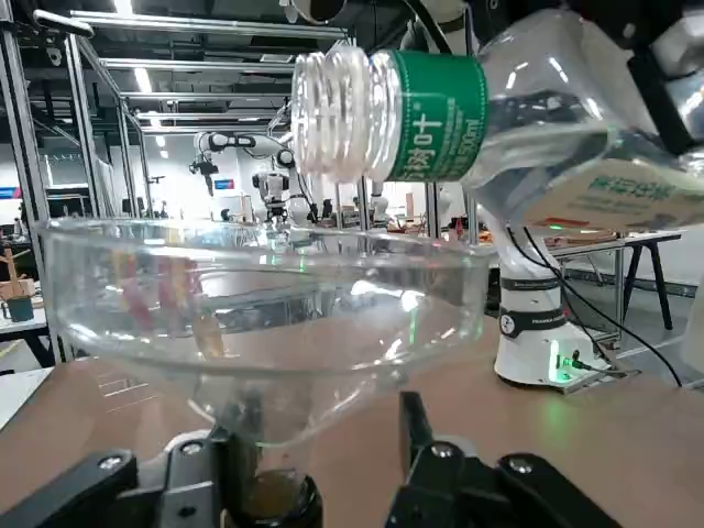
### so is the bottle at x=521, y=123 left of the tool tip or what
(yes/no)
no

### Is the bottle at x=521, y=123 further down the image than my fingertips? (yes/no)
no

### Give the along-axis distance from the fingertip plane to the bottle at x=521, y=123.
approximately 65 millimeters

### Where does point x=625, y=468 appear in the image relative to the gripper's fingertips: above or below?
below

